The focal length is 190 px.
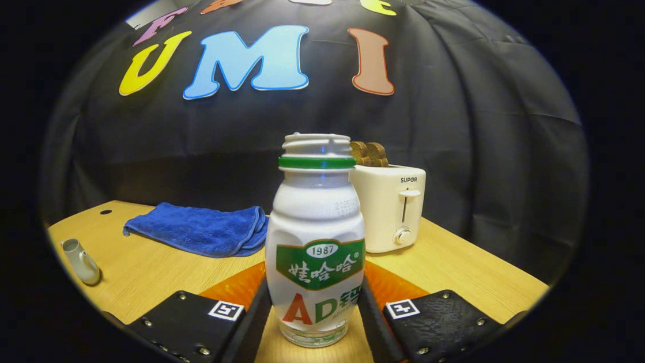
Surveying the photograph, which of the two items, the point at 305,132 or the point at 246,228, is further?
the point at 305,132

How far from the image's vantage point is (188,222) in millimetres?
307

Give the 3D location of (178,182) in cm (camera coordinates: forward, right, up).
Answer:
(40.2, -39.9, -0.5)

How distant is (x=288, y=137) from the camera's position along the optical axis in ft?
0.283

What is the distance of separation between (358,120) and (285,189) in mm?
448

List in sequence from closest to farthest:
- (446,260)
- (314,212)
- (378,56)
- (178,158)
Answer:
(314,212), (446,260), (178,158), (378,56)

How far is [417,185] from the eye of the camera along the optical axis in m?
0.268

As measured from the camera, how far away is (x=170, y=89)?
328mm

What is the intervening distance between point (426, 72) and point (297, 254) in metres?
0.723

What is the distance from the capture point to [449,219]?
51.8 centimetres

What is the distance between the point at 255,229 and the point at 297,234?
30.1 cm

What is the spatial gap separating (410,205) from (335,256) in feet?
0.775

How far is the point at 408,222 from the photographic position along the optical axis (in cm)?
27.7

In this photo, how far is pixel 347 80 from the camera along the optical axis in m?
0.445

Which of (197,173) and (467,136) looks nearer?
(197,173)

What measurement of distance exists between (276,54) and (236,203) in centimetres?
48.2

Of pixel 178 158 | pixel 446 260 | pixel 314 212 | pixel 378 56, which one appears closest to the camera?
pixel 314 212

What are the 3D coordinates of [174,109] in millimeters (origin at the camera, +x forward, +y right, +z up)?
(350, -405, 228)

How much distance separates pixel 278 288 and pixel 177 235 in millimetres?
305

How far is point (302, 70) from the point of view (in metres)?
0.412

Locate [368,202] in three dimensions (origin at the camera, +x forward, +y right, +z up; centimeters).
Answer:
(27.5, 7.1, -3.6)

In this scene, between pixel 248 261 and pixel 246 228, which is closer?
pixel 248 261

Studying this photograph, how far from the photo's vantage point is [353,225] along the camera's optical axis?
0.272ft
